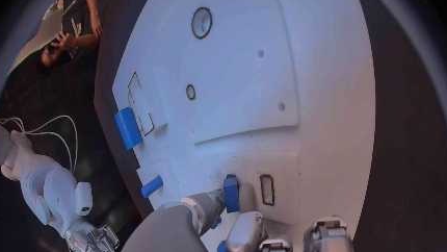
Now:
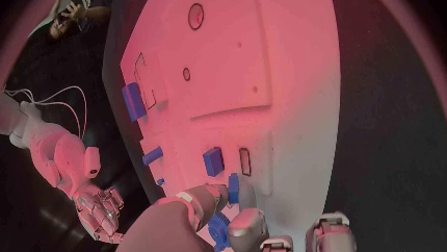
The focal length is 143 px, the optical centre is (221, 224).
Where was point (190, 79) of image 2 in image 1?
[195, 98]
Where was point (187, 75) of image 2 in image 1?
[191, 93]
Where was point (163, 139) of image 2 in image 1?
[163, 167]
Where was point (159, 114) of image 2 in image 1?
[157, 139]
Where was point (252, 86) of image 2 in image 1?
[277, 103]
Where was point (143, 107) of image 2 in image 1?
[139, 134]
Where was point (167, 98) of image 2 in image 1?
[167, 121]
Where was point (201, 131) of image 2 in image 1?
[210, 157]
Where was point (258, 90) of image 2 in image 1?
[285, 107]
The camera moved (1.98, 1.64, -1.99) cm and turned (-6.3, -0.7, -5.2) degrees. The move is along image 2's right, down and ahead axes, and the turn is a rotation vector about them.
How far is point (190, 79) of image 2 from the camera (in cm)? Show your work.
Match in image 1: (195, 98)
Lens distortion: too large to triangulate
Depth by eye ≈ 11.9 cm
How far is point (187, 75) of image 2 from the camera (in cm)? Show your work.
Match in image 1: (191, 93)
Lens distortion: too large to triangulate
Depth by eye ≈ 11.8 cm
